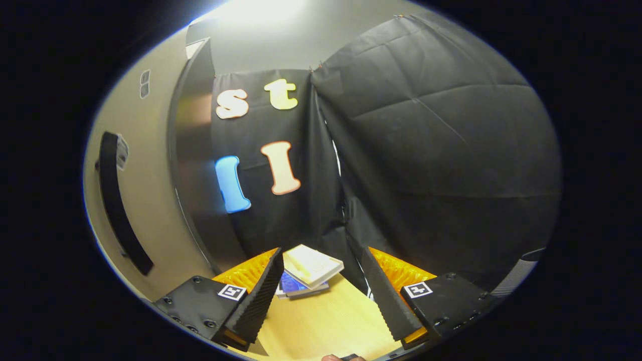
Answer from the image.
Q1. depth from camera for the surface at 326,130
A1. 0.945 m

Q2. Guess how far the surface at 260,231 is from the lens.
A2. 0.774 m

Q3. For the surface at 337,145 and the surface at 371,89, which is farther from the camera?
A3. the surface at 337,145

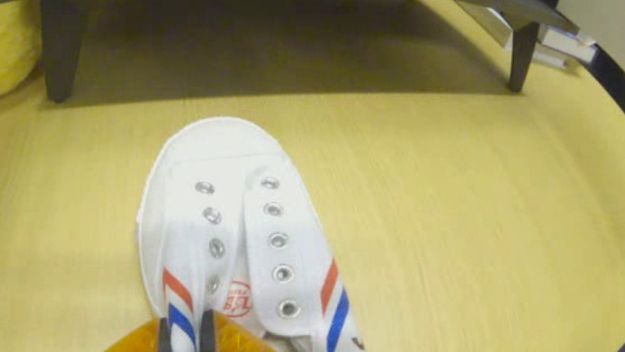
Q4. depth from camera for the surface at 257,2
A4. 0.377 m

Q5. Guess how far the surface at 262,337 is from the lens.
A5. 0.141 m

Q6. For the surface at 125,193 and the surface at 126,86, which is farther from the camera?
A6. the surface at 126,86

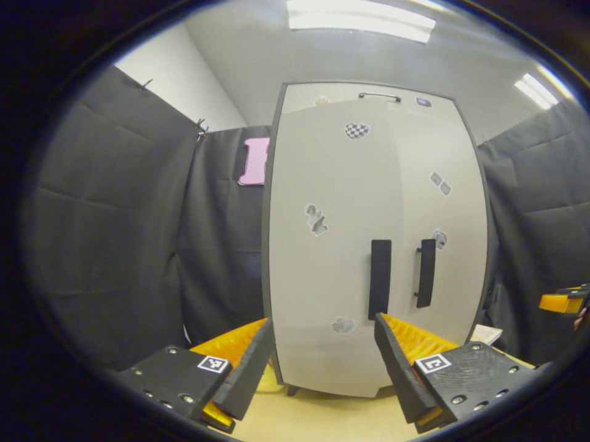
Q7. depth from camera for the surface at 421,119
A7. 0.372 m

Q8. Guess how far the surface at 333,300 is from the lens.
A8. 0.337 m

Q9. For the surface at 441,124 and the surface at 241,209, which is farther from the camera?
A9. the surface at 241,209

